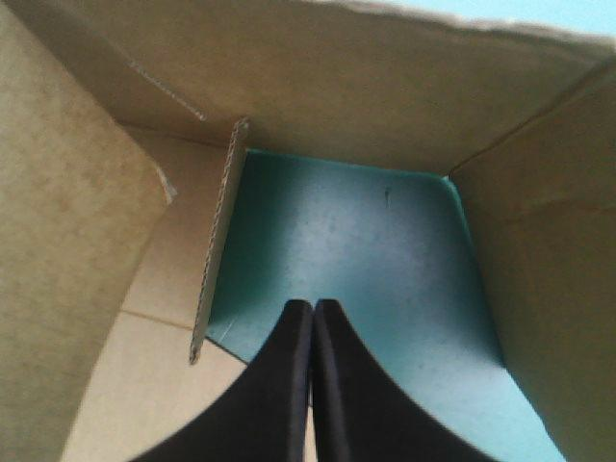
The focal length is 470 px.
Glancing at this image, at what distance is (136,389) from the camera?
0.804ft

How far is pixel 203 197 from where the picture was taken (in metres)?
0.252

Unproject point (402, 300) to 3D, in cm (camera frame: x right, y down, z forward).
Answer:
(4.7, 4.6, 23.6)

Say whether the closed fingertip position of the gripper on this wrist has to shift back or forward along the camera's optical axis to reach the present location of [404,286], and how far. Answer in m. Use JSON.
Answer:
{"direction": "forward", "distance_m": 0.114}

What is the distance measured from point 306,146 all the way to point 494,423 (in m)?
0.158

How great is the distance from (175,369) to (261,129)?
0.428 feet

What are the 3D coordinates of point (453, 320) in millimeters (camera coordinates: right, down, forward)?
(71, 55, 232)

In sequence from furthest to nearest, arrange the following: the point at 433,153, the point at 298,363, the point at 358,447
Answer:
the point at 433,153 > the point at 298,363 > the point at 358,447

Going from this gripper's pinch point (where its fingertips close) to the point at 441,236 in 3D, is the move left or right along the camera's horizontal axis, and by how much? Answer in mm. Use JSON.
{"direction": "right", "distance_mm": 65}

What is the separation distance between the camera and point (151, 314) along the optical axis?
0.248 metres

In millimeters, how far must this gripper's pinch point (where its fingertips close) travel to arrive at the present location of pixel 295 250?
123

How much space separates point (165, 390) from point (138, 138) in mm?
133

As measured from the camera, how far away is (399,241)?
0.238 metres

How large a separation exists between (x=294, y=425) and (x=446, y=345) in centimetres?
18.1

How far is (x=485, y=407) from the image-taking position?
227mm

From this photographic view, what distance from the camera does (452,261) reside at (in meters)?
0.235

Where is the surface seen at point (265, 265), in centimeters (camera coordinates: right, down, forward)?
(-2.2, 2.9, 24.6)

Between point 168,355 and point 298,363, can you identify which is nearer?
point 298,363

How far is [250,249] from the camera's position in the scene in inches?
9.73

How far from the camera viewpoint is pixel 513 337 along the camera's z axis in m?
0.212

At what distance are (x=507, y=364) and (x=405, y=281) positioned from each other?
0.060 m

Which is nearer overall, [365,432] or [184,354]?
[365,432]

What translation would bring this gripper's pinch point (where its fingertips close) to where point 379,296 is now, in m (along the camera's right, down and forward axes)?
(0.035, 0.012, 0.115)

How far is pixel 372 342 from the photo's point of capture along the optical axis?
0.236m

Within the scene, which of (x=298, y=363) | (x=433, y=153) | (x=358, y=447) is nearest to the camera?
(x=358, y=447)

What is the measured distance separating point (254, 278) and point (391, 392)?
17.2 centimetres

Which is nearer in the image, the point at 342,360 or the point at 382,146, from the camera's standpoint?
the point at 342,360
